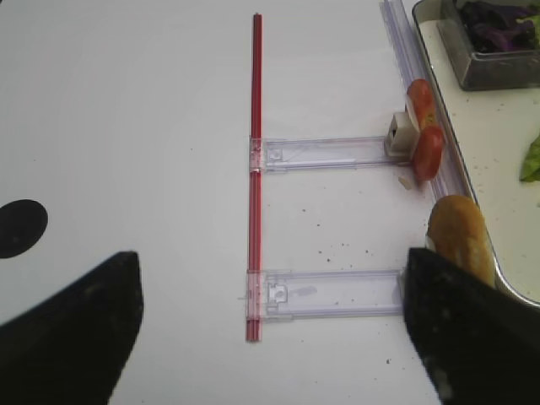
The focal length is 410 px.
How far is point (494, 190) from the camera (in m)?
0.37
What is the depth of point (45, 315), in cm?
8.2
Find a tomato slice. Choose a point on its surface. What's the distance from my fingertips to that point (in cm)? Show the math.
Where the fingertips would meet: at (274, 278), depth ≈ 12.1 cm
Tomato slice: at (428, 153), depth ≈ 34.2 cm
Ahead = object depth - fingertip depth = 34.2 - 12.1 = 22.1 cm
Right of the fingertips ≈ 12.8 cm
Down from the fingertips ≈ -5.2 cm
Straight-line distance = √(ahead² + right² + down²) = √(22.1² + 12.8² + (-5.2)²) = 26.1 cm
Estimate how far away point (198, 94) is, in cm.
46.2
